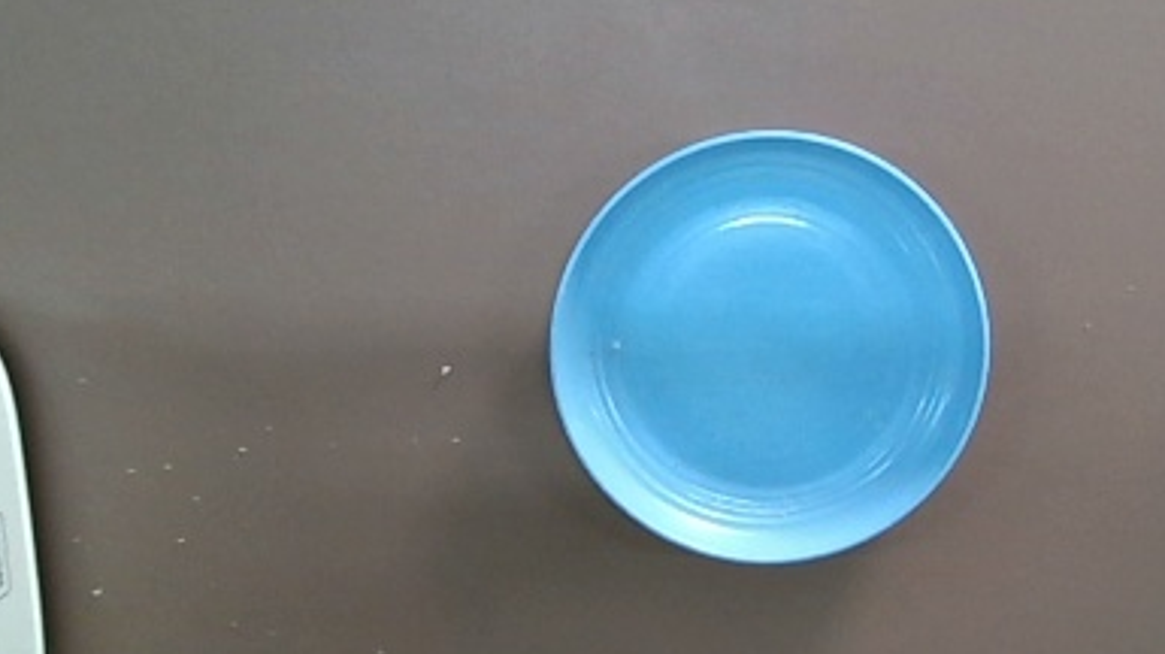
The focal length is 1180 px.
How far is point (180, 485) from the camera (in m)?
0.551
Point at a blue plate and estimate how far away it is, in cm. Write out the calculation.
Location: (770, 319)
Opposite edges: (552, 348), (987, 348)
Size in the image = 987 - 552 = 435 px
Physical size ≈ 19.7 cm
Distance from the camera = focal length * physical size / size in the image = 1180 * 19.7 / 435 = 53.4 cm
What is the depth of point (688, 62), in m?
0.537
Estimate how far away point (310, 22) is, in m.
0.528
